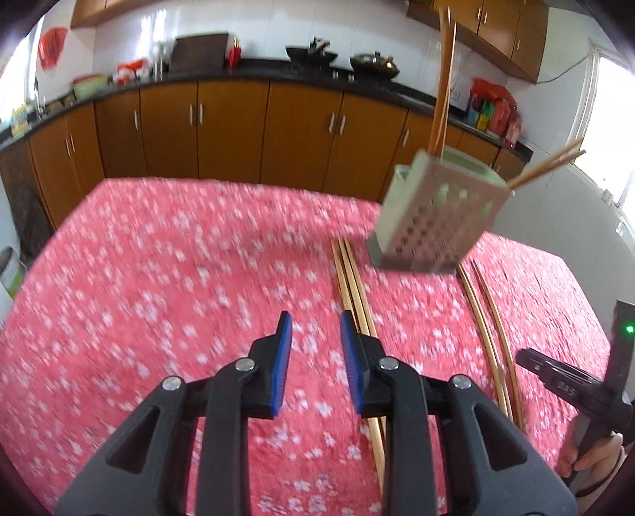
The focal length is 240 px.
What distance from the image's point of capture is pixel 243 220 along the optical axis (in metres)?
0.294

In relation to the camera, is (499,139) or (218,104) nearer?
(218,104)

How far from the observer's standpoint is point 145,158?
1130mm

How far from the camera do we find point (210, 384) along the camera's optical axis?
0.065 meters

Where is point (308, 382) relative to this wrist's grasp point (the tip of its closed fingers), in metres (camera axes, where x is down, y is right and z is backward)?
(0.061, -0.006, -0.041)

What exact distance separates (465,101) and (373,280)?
2183mm

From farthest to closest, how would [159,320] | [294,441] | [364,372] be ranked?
[159,320], [294,441], [364,372]

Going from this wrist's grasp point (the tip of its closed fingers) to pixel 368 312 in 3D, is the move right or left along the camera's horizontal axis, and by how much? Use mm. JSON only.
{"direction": "right", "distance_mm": 49}

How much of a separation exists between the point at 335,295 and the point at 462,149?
1570 mm

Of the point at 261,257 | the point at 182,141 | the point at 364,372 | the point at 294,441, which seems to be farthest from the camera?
the point at 182,141

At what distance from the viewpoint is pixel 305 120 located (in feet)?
3.720

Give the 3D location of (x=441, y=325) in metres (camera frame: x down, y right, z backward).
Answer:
(0.071, 0.134, -0.233)

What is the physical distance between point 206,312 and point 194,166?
53.28 inches

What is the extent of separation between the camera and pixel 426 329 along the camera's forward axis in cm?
22.6

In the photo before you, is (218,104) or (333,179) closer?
(218,104)

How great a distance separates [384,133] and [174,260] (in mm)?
1322

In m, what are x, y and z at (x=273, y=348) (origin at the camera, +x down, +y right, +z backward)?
(0.034, -0.017, -0.089)

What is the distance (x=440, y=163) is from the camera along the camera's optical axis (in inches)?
6.95

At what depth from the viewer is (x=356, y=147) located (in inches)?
49.77

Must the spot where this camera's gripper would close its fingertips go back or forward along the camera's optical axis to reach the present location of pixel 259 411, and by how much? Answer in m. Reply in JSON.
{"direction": "back", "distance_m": 0.068}

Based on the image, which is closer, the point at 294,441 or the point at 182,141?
the point at 294,441

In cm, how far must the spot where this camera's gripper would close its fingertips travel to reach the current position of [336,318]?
9.3

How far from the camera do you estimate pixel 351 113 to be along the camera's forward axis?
1.117 m

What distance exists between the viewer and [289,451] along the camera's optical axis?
12.9 centimetres

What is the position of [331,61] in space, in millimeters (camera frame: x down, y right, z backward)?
(-1155, 84, -1080)

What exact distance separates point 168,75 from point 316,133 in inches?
42.15

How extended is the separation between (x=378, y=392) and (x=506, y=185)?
26.0cm
